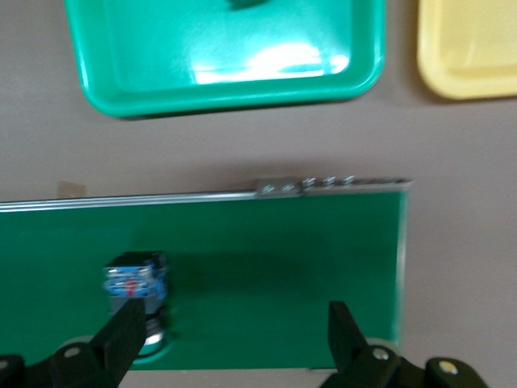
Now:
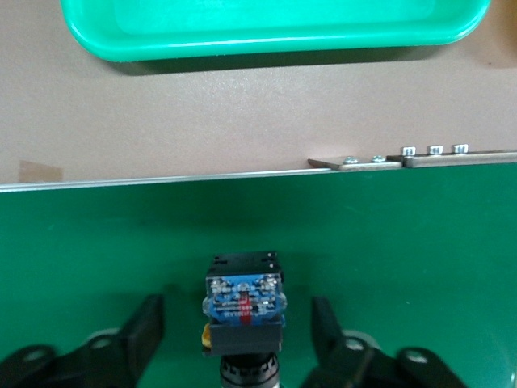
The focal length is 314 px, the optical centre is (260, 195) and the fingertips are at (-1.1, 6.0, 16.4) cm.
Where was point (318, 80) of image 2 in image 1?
[263, 121]
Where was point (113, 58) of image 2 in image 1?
[114, 114]
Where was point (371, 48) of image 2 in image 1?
[294, 102]
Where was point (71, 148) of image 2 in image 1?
[91, 172]
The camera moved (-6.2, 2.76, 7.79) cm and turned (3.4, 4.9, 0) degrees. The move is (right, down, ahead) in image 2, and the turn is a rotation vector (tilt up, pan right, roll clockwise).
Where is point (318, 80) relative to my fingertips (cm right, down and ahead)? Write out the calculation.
In image 1: (263, 121)
Lens distortion: small
Without the rotation = (263, 121) rotated by (-3.4, -4.9, 0) degrees = (236, 140)
Shift in x = 236 - 318 = -82 px
Pixels from centre = 236 - 260 = -24 px
Depth = (focal length × move right - pixels from centre × move ahead) / shift = (314 × (-6.2) - (-24) × 7.79) / (-82) = (-1946.8 - (-186.96)) / (-82) = -1759.84 / (-82) = 21.5 cm
Right of the camera = (x - centre x) × depth / focal length = (318 - 260) × 21.5 / 314 = 4.0 cm
Down from the camera = (y - centre y) × depth / focal length = (80 - 195) × 21.5 / 314 = -7.9 cm
From the fingertips = (right, down, depth) - fingertips = (4.0, -7.9, 21.5) - (-1.1, 6.0, 16.4) = (5.1, -13.9, 5.1) cm
Between the fingers? no
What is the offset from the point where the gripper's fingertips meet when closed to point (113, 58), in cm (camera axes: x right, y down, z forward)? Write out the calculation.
In image 1: (114, 114)
Lens distortion: small
Without the rotation = (114, 114) rotated by (-3.4, -4.9, 0) degrees = (82, 130)
Shift in y = 130 - 58 = 72 px
Pixels from centre = 130 - 195 = -65 px
Depth = (focal length × move down - pixels from centre × move ahead) / shift = (314 × 2.76 - (-65) × 7.79) / 72 = (866.64 - (-506.35)) / 72 = 1372.99 / 72 = 19.1 cm
Right of the camera ≈ -9.0 cm
Down from the camera ≈ -8.4 cm
From the fingertips = (right, down, depth) - fingertips = (-9.0, -8.4, 19.1) - (-1.1, 6.0, 16.4) = (-7.9, -14.4, 2.7) cm
Between the fingers? no
